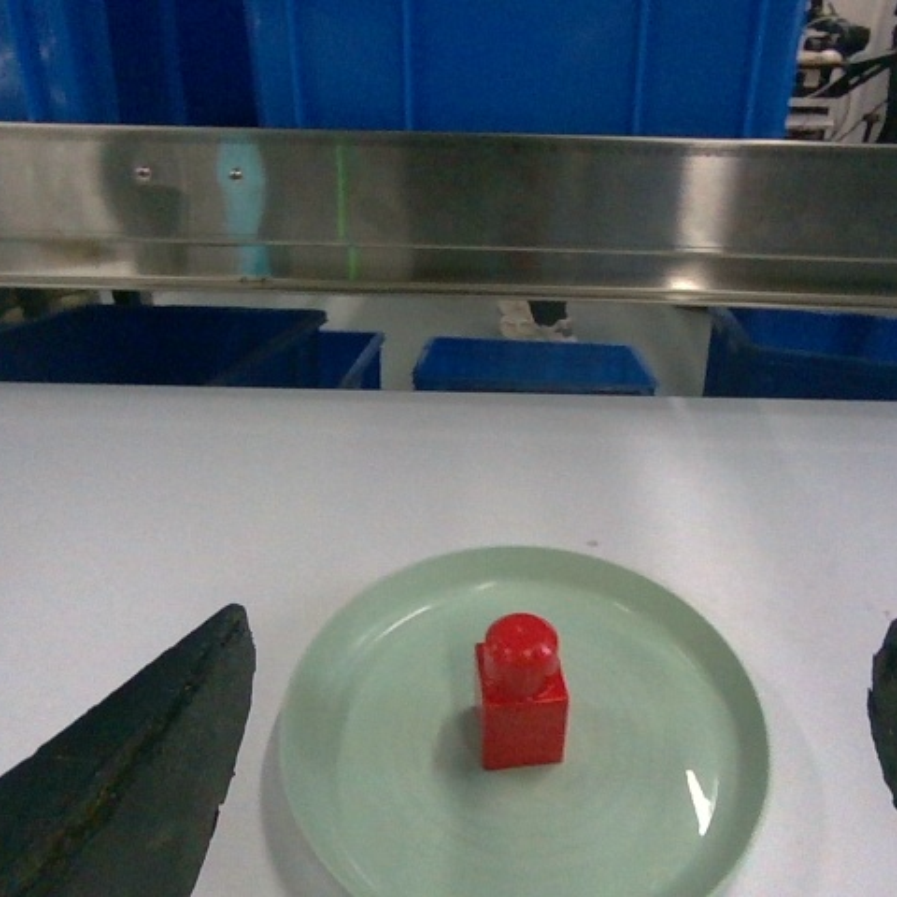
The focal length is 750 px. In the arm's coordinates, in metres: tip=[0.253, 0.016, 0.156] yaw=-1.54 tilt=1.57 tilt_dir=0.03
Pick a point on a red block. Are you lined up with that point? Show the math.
Red block: at (520, 694)
Where the gripper would land, going straight down: below the picture
Error right in the picture ~ -0.001 m
Error up in the picture ~ 0.112 m
Picture right, in the arm's axes = (cos(yaw), sin(yaw)) = (cos(-1.54), sin(-1.54)) = (0.031, -1.000)
Picture up, in the arm's axes = (-sin(yaw), cos(yaw)) = (1.000, 0.031)
Move = error right * picture right + error up * picture up = -0.001 * (0.031, -1.000) + 0.112 * (1.000, 0.031) = (0.112, 0.004) m
New position = tip + move = (0.253, 0.016) + (0.112, 0.004) = (0.365, 0.020) m
Distance to move = sqrt(0.112**2 + 0.004**2) = 0.112 m
Lined up (within 0.02 m)? 0.112 >= 0.02, so no
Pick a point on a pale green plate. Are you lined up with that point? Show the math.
Pale green plate: at (669, 750)
Where the gripper would land, going straight down: below the picture
Error right in the picture ~ 0.059 m
Error up in the picture ~ 0.119 m
Picture right, in the arm's axes = (cos(yaw), sin(yaw)) = (cos(-1.54), sin(-1.54)) = (0.031, -1.000)
Picture up, in the arm's axes = (-sin(yaw), cos(yaw)) = (1.000, 0.031)
Move = error right * picture right + error up * picture up = 0.059 * (0.031, -1.000) + 0.119 * (1.000, 0.031) = (0.121, -0.055) m
New position = tip + move = (0.253, 0.016) + (0.121, -0.055) = (0.374, -0.039) m
Distance to move = sqrt(0.121**2 + (-0.055)**2) = 0.133 m
Lined up (within 0.02 m)? 0.133 >= 0.02, so no
